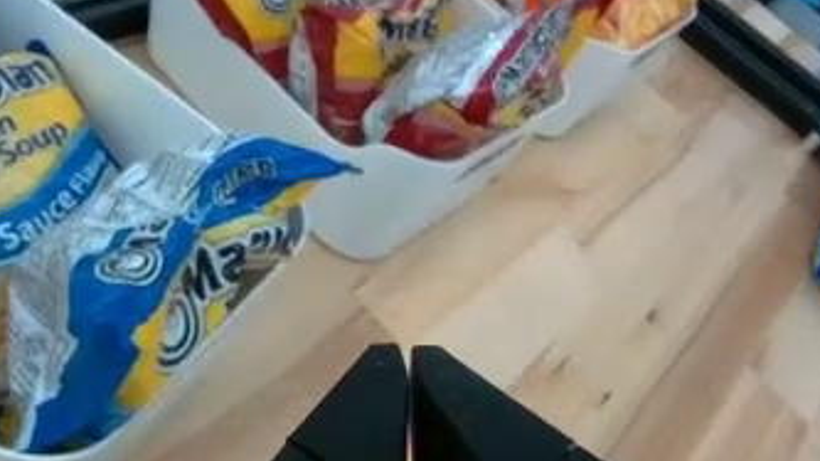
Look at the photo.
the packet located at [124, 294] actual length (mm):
113
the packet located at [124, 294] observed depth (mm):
179
